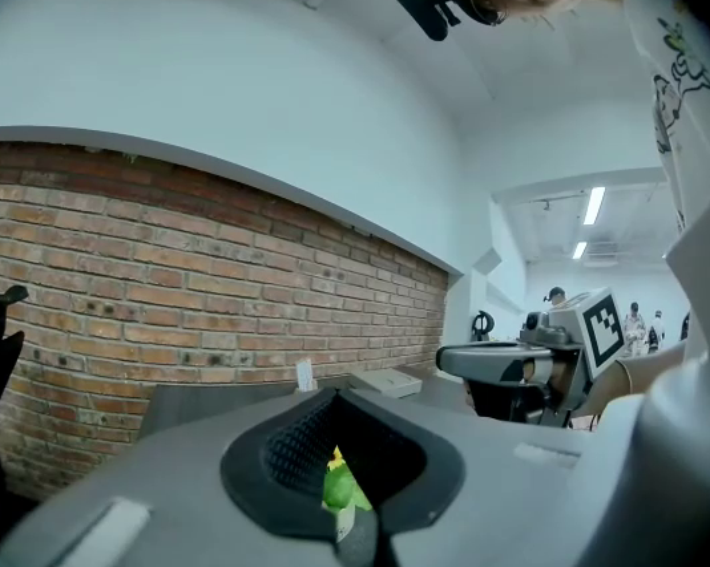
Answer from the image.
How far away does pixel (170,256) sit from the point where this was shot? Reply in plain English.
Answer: 44.2 centimetres, roughly.
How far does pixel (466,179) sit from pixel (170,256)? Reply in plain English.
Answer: About 207.4 centimetres apart.
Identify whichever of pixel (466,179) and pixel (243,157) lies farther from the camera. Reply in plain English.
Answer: Pixel (466,179), by depth.
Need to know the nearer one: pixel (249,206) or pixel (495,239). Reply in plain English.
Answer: It looks like pixel (249,206) is nearer.
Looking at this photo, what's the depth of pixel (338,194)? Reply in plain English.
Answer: 68.4 centimetres, roughly.
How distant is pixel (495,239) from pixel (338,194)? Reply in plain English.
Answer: 133.2 centimetres or so.
